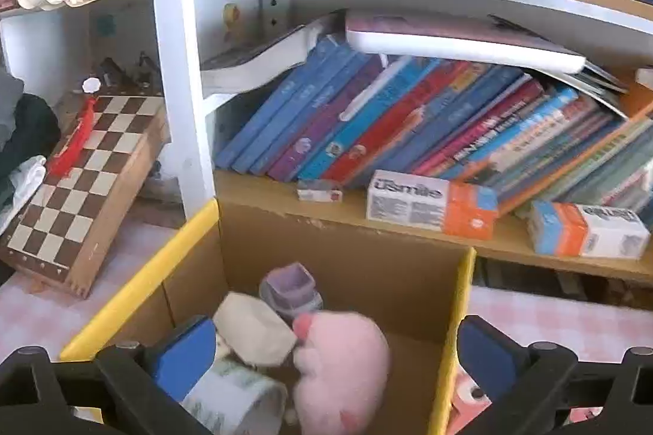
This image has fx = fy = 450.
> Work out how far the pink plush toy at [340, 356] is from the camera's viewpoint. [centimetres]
About 31.1 centimetres.
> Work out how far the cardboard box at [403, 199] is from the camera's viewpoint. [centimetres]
About 49.0 centimetres.
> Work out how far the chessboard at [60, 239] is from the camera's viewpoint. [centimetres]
About 43.7 centimetres.
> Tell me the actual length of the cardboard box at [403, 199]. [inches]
About 5.8 inches.
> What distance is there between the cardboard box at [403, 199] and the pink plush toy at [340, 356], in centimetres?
About 22.6 centimetres.
